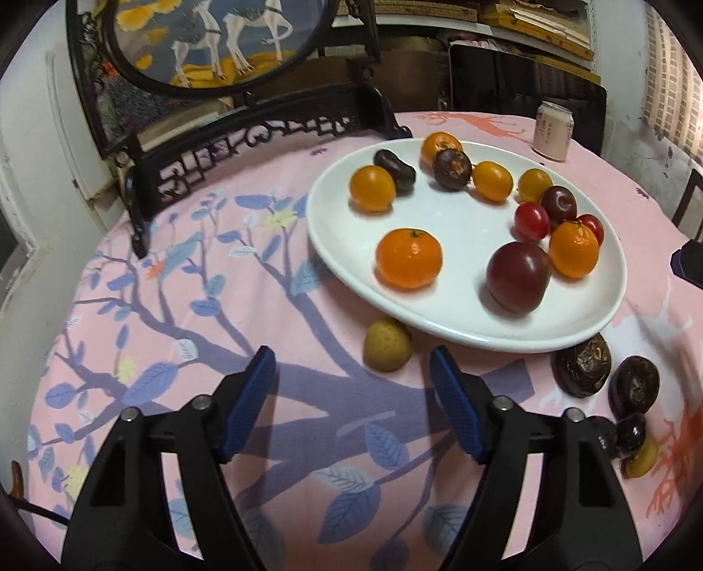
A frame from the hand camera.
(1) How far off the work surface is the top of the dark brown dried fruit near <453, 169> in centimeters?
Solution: 3.9 centimeters.
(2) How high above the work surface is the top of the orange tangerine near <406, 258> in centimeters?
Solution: 3.8 centimeters.
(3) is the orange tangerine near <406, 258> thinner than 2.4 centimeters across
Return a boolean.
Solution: False
